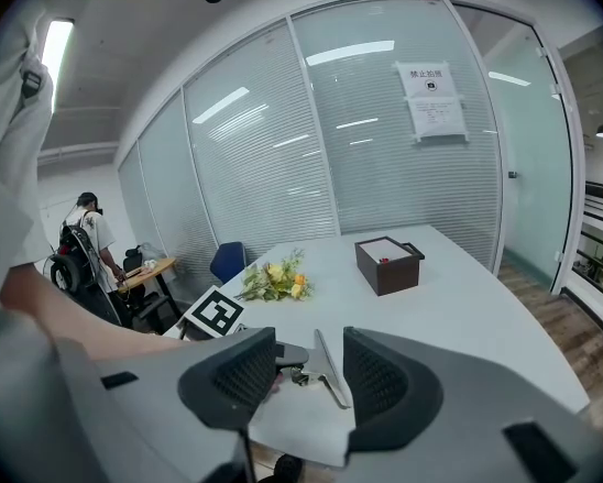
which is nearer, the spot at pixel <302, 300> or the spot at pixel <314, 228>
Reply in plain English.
The spot at pixel <302, 300>, by the look of it.
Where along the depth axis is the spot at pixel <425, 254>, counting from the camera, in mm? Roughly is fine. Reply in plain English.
Estimated at 551 mm.
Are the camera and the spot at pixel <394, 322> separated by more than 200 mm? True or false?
True
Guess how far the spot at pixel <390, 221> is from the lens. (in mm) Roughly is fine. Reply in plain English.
It's 934 mm away.
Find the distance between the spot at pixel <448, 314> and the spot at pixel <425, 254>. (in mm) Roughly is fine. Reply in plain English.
That's roughly 331 mm.
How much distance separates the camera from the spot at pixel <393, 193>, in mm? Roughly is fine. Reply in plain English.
It's about 878 mm away.
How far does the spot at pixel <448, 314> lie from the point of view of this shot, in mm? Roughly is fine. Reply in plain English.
Depth: 278 mm.
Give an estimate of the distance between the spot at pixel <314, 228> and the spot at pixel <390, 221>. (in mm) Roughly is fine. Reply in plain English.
It comes to 486 mm.
